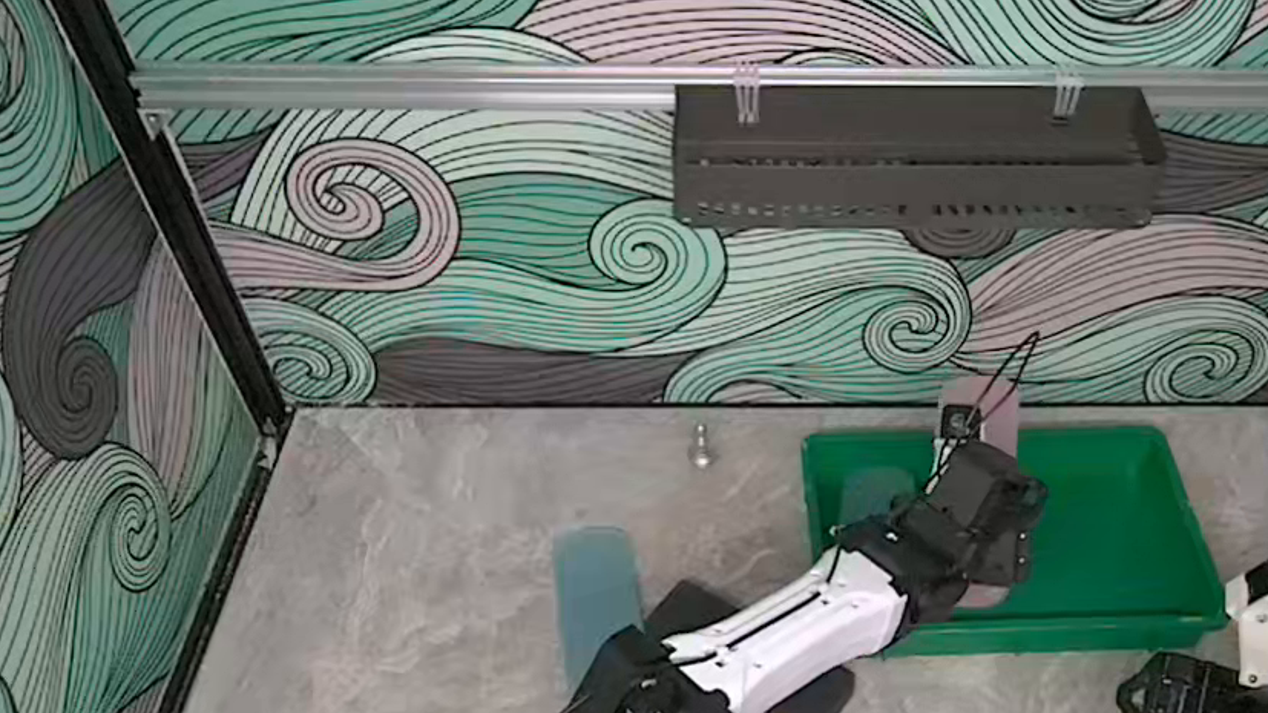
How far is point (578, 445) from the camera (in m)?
1.214
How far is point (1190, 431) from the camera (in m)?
1.226
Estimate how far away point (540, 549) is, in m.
1.119
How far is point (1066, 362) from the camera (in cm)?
124.1
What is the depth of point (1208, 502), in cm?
115.6
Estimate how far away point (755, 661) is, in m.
0.658
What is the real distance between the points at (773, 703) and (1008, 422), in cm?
44.8
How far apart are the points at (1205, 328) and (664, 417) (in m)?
0.595
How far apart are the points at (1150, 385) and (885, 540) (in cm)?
62.2
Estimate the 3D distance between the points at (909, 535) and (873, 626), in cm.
9.1
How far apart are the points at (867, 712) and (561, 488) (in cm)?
40.0
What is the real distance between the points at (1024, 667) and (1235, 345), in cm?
47.4
